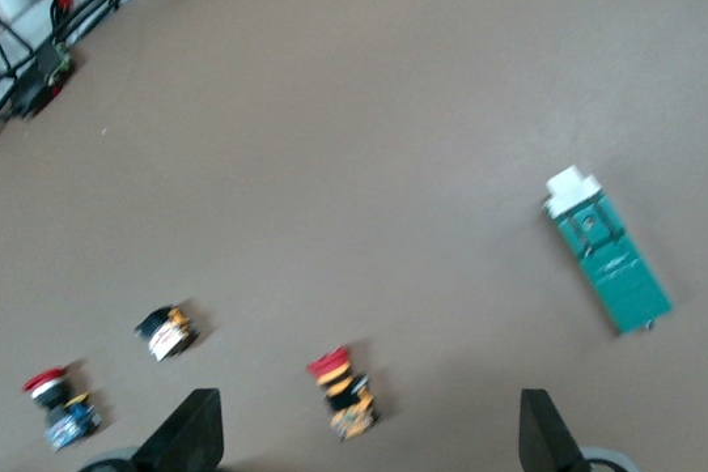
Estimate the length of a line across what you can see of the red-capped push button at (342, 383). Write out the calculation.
Physical size ≈ 7.6 cm
Opposite edges: (330, 353), (362, 433)
Apparent size = √((362 - 330)² + (433 - 353)²) = 86 px
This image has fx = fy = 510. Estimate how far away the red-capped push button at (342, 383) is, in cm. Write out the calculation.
Distance from the camera = focal length × physical size / apparent size = 510 × 7.6 / 86 = 45.1 cm
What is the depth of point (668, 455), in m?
0.411
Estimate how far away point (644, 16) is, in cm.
41.8
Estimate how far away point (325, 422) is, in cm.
47.8
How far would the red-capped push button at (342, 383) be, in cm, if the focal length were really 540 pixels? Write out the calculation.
Distance from the camera = focal length × physical size / apparent size = 540 × 7.6 / 86 = 47.7 cm
